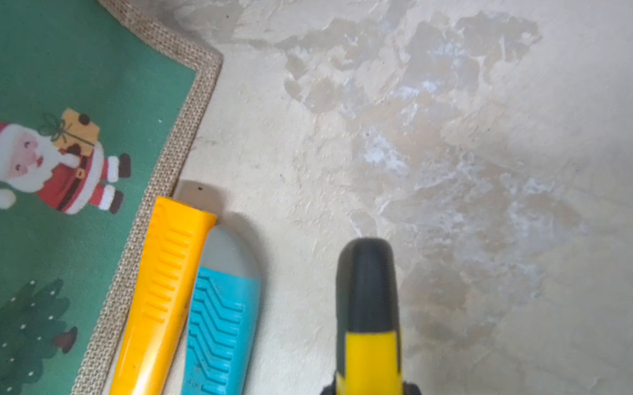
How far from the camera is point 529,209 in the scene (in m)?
0.13

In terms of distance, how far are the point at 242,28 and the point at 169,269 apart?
13.4 cm

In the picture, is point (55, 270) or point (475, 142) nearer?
point (475, 142)

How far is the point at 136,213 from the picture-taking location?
0.20 m

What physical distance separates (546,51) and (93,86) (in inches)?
8.43

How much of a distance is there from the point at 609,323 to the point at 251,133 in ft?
0.61

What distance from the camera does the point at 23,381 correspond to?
0.18 meters

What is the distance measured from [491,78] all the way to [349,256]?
11.0 cm

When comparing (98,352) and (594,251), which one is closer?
(594,251)

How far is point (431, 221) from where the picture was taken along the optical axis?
0.14 m

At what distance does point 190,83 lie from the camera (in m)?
0.21

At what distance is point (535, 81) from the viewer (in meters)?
0.14

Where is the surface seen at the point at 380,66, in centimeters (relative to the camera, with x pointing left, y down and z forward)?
(-3.4, -6.2, 17.3)

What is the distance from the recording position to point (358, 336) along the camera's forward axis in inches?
3.69

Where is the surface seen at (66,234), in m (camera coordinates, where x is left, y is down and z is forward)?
(0.121, 0.018, 0.185)

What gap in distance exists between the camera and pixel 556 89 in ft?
0.45

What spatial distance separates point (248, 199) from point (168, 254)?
4.5 centimetres

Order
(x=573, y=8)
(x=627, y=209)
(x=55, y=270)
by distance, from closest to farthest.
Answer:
(x=627, y=209)
(x=573, y=8)
(x=55, y=270)

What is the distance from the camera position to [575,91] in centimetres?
13.4

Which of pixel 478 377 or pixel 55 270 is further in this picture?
pixel 55 270

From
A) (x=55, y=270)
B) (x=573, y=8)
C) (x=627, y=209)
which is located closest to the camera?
(x=627, y=209)

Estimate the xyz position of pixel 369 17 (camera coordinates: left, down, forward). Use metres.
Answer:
(-0.029, -0.089, 0.182)

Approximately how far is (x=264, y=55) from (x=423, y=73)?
0.09m
